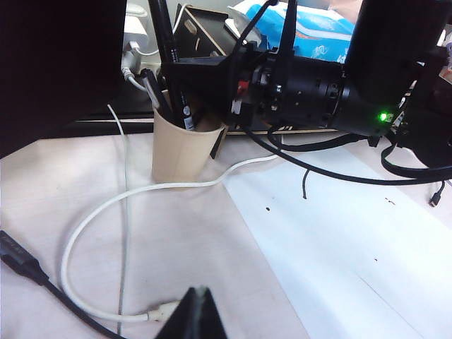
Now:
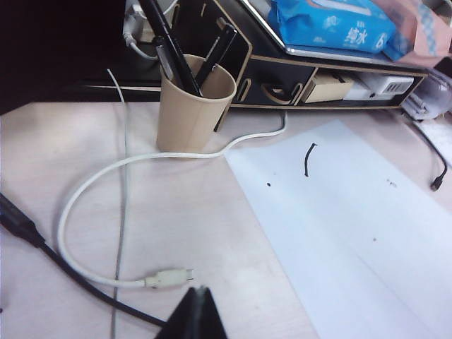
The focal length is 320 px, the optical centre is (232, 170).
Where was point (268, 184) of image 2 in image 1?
[267, 209]
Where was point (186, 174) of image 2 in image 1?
[186, 203]
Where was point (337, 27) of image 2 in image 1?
[325, 56]
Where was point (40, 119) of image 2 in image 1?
[43, 156]
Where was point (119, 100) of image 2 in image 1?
[119, 133]
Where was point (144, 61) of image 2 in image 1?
[142, 93]
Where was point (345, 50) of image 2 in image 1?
hidden
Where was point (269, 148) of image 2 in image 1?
[267, 173]
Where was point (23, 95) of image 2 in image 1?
[26, 136]
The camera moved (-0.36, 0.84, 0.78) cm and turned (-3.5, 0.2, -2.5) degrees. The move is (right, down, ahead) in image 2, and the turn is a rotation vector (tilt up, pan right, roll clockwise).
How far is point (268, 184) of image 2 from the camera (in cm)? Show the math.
Match in image 1: (267, 209)
Lens distortion: small
Without the rotation = (267, 209) rotated by (3.5, -0.2, 2.5) degrees = (264, 191)
Parallax in y = 191 − 184 = 7 px, too small to triangulate
Depth by eye ≈ 37.9 cm
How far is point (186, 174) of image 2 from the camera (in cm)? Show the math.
Match in image 1: (186, 203)
Lens distortion: small
Without the rotation = (186, 203) rotated by (3.5, -0.2, 2.5) degrees = (184, 181)
Parallax in y = 181 − 174 = 7 px, too small to triangulate
Depth by eye ≈ 34.6 cm
